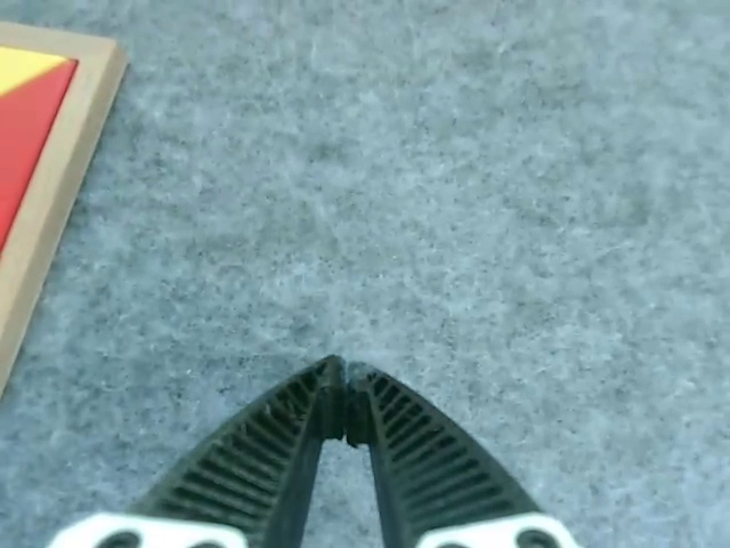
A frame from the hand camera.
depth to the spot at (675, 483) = 5 in
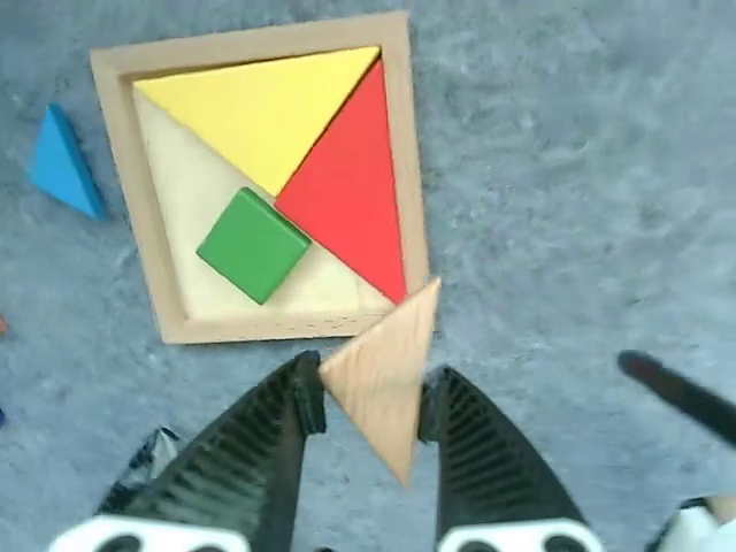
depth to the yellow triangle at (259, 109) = 8 in
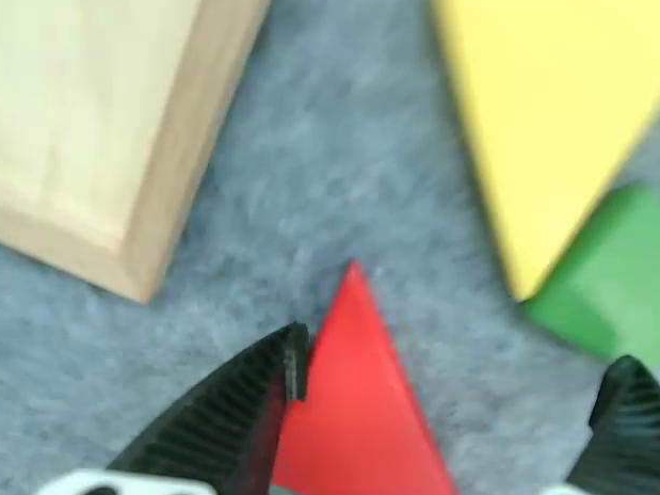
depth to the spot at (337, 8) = 4 in
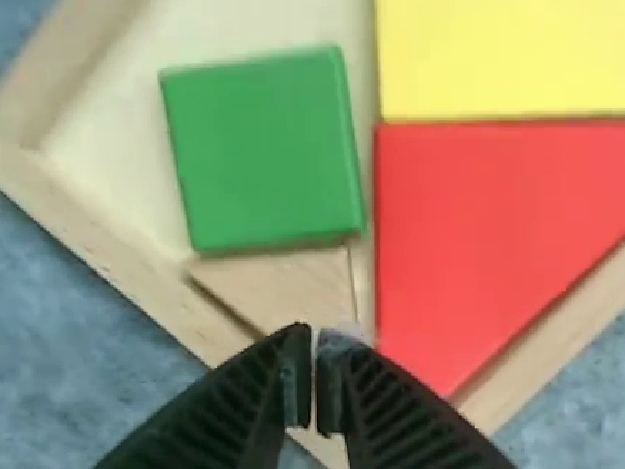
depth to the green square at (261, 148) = 5 in
